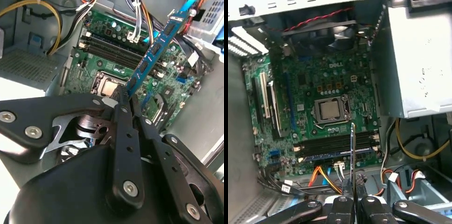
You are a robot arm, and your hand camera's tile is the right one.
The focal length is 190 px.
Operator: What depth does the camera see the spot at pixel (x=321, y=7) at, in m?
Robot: 0.207
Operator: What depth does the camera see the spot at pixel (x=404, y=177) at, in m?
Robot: 0.360
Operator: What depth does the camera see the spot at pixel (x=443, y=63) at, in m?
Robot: 0.213
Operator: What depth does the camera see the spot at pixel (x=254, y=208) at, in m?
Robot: 0.292
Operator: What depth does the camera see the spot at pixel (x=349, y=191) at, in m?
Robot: 0.123
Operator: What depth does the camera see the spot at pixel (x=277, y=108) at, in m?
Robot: 0.289
